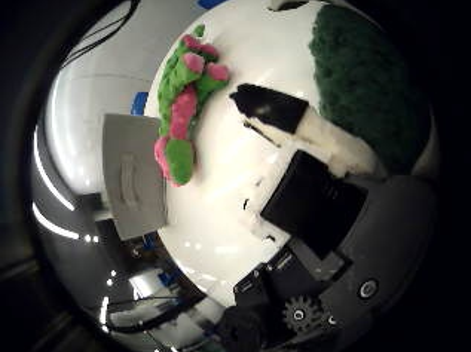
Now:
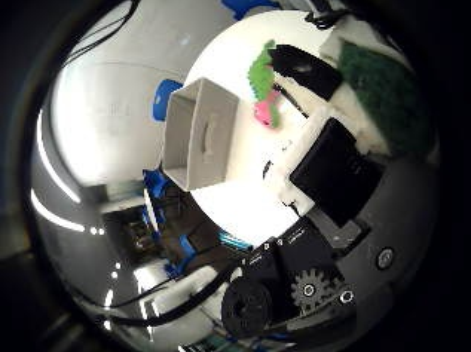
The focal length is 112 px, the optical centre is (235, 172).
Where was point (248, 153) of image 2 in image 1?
[177, 204]
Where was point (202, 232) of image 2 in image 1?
hidden
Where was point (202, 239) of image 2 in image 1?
hidden
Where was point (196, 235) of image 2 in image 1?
hidden
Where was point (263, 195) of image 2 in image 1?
[197, 258]
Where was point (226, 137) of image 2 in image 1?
[154, 179]
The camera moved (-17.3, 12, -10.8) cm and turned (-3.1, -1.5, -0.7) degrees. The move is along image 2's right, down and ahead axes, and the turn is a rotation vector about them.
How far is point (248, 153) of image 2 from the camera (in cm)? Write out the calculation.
Same point in image 1: (177, 204)
Lens distortion: too large to triangulate
Depth ≈ 35.6 cm
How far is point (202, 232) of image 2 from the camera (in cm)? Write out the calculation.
Same point in image 1: hidden, so can't triangulate
Depth ≈ 219.7 cm
